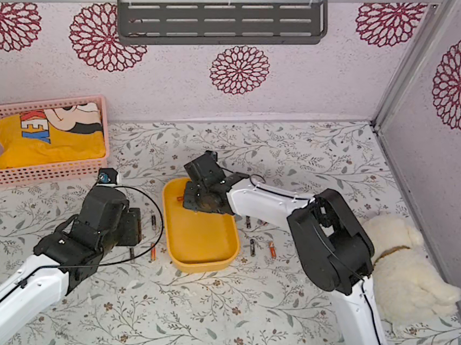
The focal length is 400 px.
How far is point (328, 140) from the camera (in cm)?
120.0
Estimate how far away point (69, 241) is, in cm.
60.7
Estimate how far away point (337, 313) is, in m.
0.640
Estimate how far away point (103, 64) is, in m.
1.129
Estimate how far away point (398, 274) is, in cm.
83.1
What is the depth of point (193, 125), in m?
1.243
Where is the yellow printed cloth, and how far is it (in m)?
(72, 130), 1.132 m
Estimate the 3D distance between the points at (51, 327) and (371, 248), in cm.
64.9
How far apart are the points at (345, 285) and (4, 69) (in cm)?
100.6
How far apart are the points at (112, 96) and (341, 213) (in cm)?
79.4
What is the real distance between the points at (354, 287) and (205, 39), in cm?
62.1
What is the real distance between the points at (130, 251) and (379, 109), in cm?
87.2
